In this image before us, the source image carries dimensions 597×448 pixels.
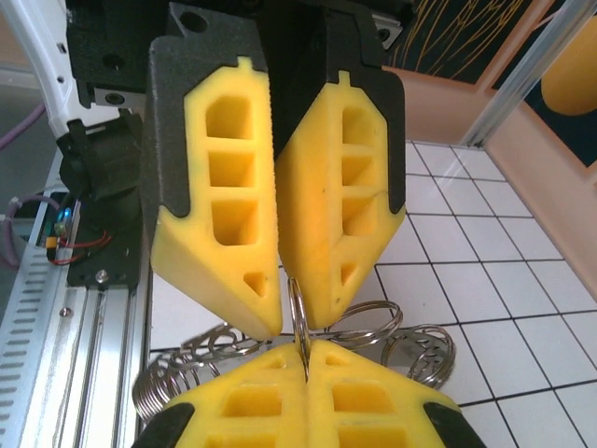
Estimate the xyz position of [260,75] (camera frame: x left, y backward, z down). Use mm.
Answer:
(9, -89, -37)

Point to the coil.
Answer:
(168, 385)

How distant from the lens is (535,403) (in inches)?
18.19

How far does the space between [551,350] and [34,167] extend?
755 millimetres

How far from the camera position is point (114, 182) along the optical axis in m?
0.36

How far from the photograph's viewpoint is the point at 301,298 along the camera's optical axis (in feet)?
0.34

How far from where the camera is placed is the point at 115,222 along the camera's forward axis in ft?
1.38

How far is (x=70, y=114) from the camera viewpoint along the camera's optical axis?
33.5 cm

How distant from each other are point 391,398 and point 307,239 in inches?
1.88

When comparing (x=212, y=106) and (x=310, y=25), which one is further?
(x=310, y=25)

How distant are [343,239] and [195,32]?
6.0 centimetres

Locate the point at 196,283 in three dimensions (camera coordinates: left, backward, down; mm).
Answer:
(24, -87, 13)

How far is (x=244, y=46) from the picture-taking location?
0.09 m

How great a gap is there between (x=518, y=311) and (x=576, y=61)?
50.7 centimetres

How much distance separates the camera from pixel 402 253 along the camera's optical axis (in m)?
0.56

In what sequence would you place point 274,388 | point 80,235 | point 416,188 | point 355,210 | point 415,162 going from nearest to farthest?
point 274,388
point 355,210
point 80,235
point 416,188
point 415,162

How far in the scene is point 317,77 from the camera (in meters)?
0.10

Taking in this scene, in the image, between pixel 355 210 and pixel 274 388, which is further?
pixel 355 210
